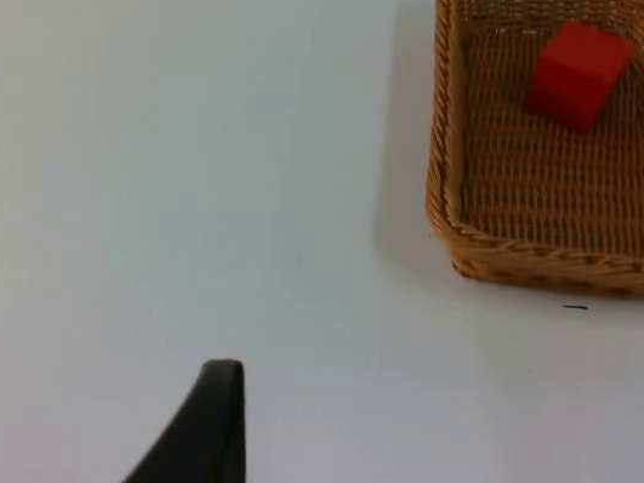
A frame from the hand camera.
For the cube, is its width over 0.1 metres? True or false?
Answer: False.
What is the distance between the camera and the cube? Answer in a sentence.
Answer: It's roughly 0.488 metres from the lens.
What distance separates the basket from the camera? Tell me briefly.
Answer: Close to 0.444 metres.
